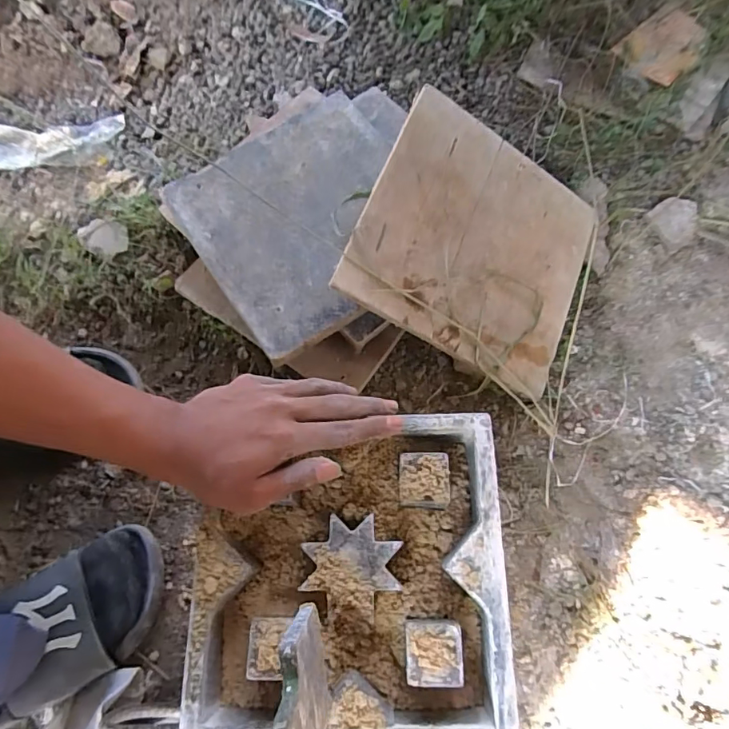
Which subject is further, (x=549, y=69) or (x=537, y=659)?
(x=549, y=69)

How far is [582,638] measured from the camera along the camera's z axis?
438mm

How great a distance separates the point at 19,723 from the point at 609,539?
0.575 m

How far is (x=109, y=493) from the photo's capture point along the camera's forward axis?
0.513m

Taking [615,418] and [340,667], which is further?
[615,418]

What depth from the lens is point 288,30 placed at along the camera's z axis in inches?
27.45

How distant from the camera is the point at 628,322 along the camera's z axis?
1.812 feet

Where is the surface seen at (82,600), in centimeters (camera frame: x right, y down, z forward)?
(-25.6, 21.5, 43.6)

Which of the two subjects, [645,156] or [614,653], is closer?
[614,653]

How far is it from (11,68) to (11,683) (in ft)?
2.627

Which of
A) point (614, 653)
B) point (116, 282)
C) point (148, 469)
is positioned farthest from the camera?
point (116, 282)

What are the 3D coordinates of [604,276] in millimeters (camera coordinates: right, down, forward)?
(284, -104, 575)

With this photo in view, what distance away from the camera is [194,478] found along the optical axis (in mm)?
345

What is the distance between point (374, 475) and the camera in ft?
1.258

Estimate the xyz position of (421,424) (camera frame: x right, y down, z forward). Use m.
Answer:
(0.045, 0.048, 0.383)

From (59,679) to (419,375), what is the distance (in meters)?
0.436

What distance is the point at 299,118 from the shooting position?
0.578 m

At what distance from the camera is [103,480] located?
0.516 meters

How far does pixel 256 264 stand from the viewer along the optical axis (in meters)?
0.515

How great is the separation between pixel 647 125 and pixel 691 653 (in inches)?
23.05

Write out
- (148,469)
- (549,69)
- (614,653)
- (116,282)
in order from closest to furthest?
1. (148,469)
2. (614,653)
3. (116,282)
4. (549,69)

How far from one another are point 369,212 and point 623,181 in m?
0.346

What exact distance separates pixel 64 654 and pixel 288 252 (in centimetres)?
42.6
